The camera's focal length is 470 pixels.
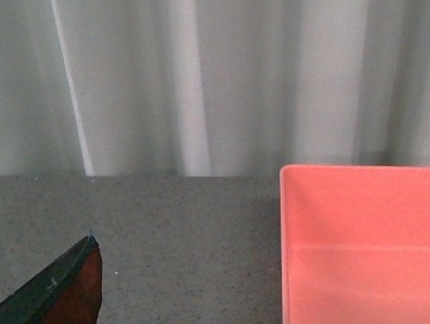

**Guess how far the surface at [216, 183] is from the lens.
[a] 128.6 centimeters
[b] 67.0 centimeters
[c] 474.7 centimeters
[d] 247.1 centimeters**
b

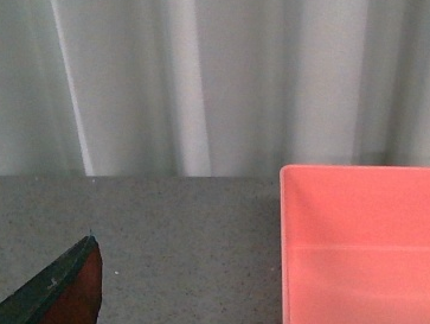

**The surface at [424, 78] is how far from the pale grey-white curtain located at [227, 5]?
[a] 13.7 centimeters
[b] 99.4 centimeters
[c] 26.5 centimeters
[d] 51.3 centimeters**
c

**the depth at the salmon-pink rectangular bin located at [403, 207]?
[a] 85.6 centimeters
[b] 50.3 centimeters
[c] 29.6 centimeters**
b

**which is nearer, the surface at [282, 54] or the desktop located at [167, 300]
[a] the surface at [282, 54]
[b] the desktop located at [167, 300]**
b

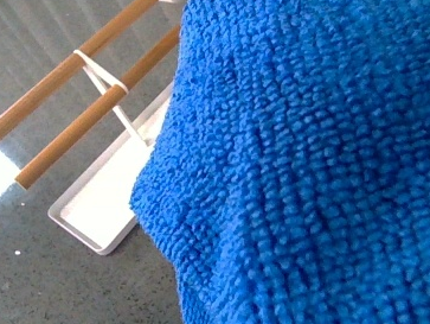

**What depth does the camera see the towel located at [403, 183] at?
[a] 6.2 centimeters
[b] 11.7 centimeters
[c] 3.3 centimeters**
a

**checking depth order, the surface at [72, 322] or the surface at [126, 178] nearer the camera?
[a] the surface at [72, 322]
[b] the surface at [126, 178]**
a

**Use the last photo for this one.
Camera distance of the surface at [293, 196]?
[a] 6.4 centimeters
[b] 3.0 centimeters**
a

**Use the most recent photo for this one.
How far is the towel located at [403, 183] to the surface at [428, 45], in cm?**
2.0 centimeters

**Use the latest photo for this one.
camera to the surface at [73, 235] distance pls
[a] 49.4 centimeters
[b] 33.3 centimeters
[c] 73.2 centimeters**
a

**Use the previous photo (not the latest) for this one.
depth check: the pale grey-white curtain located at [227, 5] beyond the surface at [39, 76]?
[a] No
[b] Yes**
a

